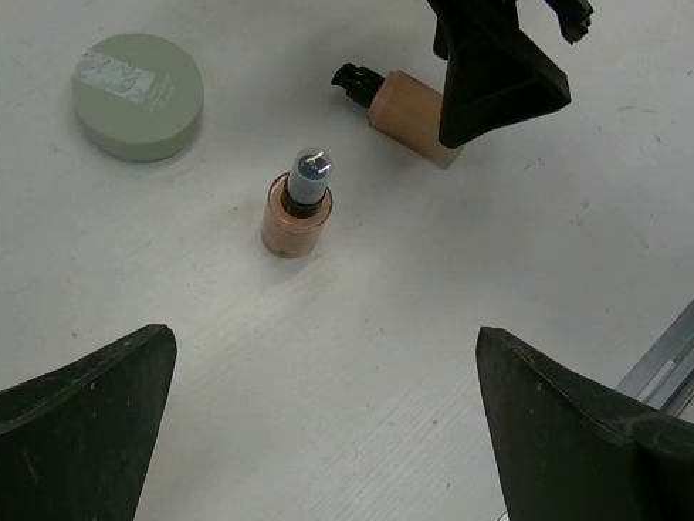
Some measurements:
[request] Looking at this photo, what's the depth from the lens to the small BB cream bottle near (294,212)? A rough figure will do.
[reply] 30cm.
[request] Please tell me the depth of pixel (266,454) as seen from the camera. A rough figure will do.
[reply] 32cm.
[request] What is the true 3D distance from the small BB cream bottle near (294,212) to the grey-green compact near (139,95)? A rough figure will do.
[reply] 12cm.
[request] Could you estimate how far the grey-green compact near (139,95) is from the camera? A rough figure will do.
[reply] 34cm.
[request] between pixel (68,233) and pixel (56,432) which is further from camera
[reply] Pixel (68,233).
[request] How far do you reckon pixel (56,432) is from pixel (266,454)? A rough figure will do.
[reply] 24cm.
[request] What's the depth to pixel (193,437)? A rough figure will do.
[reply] 31cm.
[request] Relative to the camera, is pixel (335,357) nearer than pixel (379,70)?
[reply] Yes.
